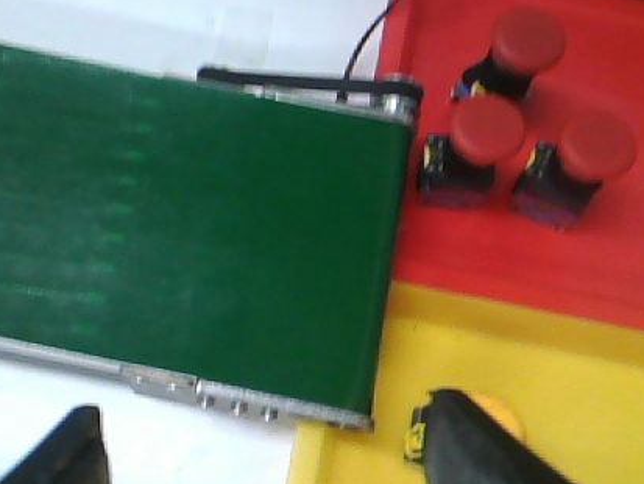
### In this picture, how far from the camera is point column 108, row 169?
Around 14.0 inches.

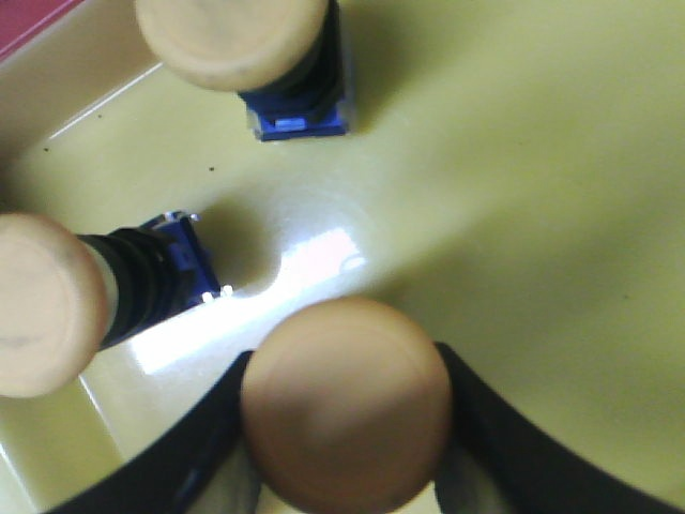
### In this picture, how far from the camera is point column 264, row 263?
Around 7.0 inches.

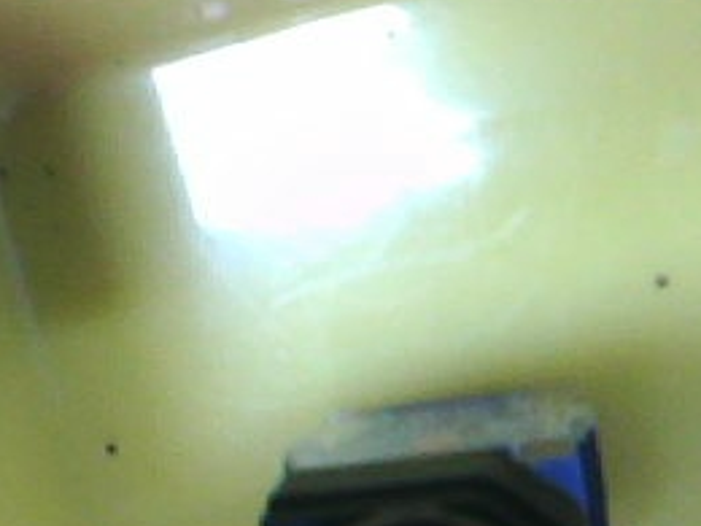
### In this picture, how far from the camera is point column 494, row 365?
Around 6.8 inches.

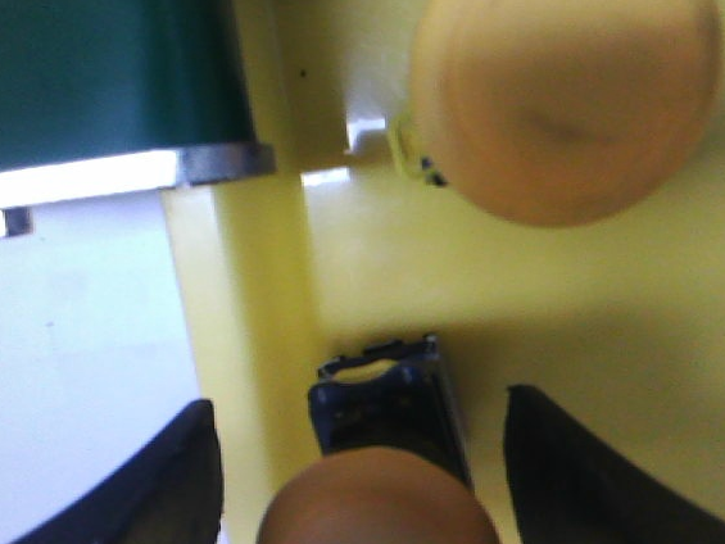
### In this picture, how far from the camera is point column 180, row 131?
Around 3.6 inches.

